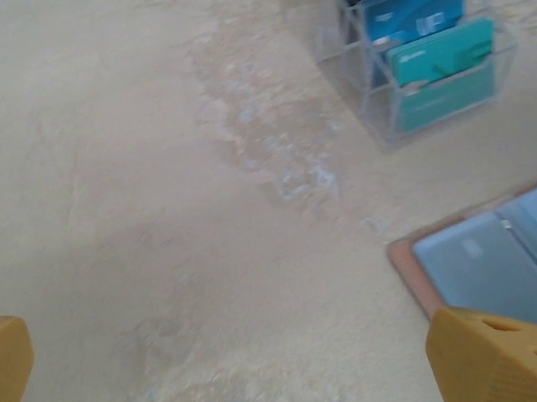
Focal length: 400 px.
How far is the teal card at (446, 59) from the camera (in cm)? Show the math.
True size ~ 3.2 cm
Opposite edges: (436, 33), (452, 75)
Apparent size = sqrt((452 - 436)**2 + (75 - 33)**2) = 45 px
Depth = focal length * true size / apparent size = 400 * 3.2 / 45 = 28.4 cm
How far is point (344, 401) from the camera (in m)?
0.21
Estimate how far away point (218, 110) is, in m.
0.30
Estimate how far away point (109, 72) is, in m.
0.31
